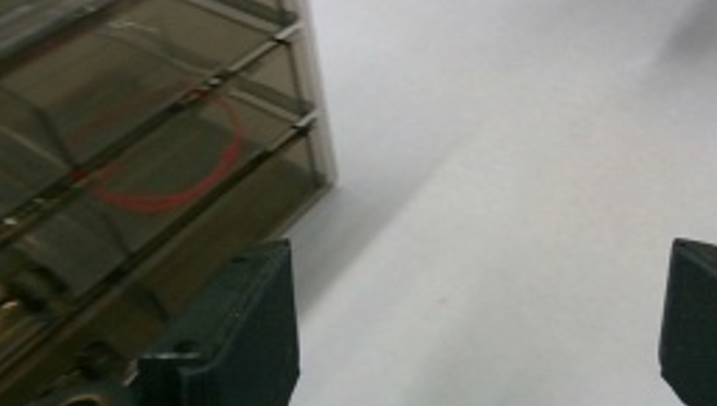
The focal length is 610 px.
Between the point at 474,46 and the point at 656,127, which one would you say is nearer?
the point at 656,127

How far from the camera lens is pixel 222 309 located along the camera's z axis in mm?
82

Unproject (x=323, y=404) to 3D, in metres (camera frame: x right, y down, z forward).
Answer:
(-0.010, 0.061, 0.182)

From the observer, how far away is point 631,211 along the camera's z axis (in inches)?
8.79

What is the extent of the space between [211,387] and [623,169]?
8.42 inches

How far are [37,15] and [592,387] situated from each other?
172 millimetres

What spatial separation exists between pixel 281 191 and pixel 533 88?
0.13 metres

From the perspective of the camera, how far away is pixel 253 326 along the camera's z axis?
82 millimetres

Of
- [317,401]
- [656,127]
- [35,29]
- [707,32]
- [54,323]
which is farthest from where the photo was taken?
[707,32]

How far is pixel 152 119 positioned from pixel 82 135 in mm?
19

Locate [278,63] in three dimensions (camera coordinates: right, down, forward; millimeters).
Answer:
(-24, -43, 193)

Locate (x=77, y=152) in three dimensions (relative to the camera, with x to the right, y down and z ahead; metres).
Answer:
(-0.064, -0.011, 0.150)

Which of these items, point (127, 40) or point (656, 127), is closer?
point (127, 40)

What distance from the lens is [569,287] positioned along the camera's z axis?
7.98 inches

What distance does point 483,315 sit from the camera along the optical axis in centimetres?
19.8

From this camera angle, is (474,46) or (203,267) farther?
(474,46)

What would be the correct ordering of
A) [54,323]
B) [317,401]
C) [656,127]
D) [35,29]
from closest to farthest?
[35,29]
[54,323]
[317,401]
[656,127]

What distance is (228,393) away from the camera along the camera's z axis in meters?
0.07

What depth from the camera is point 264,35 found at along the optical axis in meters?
0.18

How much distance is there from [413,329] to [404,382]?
1.9cm

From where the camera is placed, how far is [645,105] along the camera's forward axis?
0.873ft

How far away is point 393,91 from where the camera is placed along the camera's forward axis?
0.942 feet

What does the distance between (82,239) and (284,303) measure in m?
0.09
